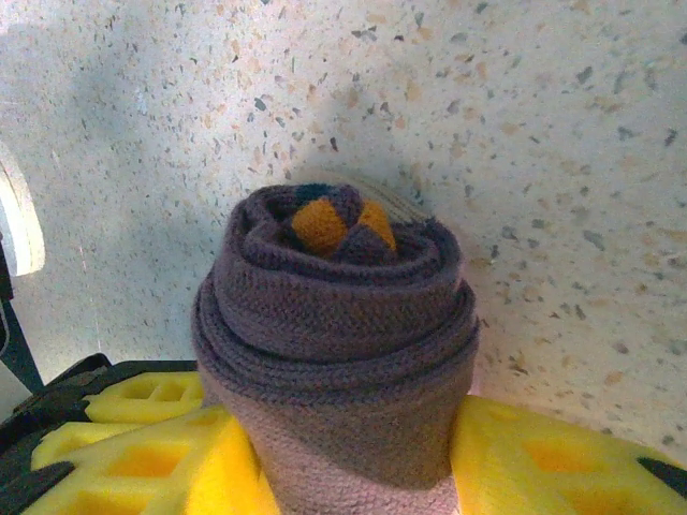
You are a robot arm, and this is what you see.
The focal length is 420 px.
### Please report the distance between the lens and the surface at x=340, y=382. I need it in cm.
Approximately 6.8 centimetres.

### How far is the surface at x=300, y=353 from the surface at x=648, y=363? I need it in cm.
Approximately 6.2 centimetres.

### Is the camera closer to the surface at x=648, y=363 than to the surface at x=267, y=21? Yes or no?
Yes.

### How far back from the lens is the surface at x=483, y=348? I need it in cm.
Approximately 9.5 centimetres.

### Depth check: is the surface at x=300, y=353 in front of the surface at x=275, y=138 from the camera's point of view? Yes or no?
Yes.

### camera to the surface at x=464, y=340 distance pls
I need it in cm.
Approximately 7.7 centimetres.

### Estimate the true distance between the surface at x=464, y=340 and the surface at x=340, y=382. I need it in cm.
Approximately 2.5 centimetres.

### Tell me the distance between the surface at x=267, y=21 and the surface at x=275, y=138. I need it in cm.
Approximately 3.0 centimetres.

